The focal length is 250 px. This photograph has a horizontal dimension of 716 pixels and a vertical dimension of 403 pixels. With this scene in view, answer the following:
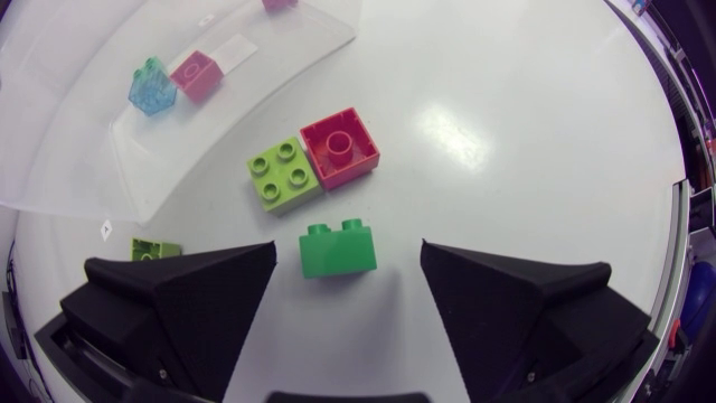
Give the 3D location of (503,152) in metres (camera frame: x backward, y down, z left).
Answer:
(-0.146, -0.020, -0.105)

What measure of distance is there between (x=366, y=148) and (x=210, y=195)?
0.103m

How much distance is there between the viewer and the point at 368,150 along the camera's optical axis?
0.428 feet

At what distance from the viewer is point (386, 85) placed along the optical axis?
16.3cm

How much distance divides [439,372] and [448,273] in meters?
0.087

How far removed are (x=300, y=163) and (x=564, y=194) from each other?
0.184 metres

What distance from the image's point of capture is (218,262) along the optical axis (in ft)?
0.213

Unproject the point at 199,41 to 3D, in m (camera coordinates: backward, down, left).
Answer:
(-0.191, -0.138, 0.146)

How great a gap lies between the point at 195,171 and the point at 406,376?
18.8 centimetres

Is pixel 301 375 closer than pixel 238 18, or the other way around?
pixel 301 375

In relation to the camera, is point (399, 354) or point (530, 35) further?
point (530, 35)

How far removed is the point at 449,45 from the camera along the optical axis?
6.81 inches

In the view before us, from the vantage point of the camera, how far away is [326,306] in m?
0.127

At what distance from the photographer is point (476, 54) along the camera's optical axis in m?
0.170

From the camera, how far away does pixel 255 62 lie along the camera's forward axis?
176 mm

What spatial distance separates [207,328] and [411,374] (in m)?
0.118

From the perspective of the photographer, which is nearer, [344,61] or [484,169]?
[484,169]

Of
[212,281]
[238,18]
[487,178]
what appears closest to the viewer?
[212,281]

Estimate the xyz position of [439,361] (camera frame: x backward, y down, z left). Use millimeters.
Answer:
(-114, 104, -53)

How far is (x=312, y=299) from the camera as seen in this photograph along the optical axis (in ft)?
0.422

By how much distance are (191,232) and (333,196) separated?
0.097 m

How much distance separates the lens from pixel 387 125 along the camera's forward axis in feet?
0.507

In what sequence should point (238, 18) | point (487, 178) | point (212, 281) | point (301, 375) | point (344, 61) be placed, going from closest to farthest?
point (212, 281), point (301, 375), point (487, 178), point (344, 61), point (238, 18)
